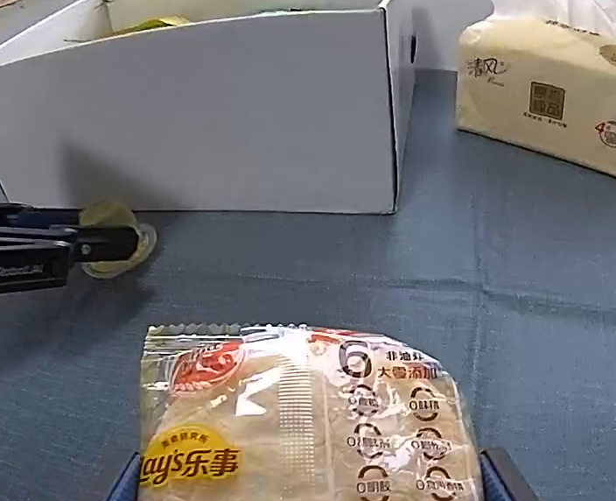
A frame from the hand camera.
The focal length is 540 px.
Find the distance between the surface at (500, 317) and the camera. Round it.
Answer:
approximately 24 cm
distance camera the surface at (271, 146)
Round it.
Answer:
approximately 29 cm
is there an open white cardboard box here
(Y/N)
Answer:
Y
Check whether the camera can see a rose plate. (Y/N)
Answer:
N
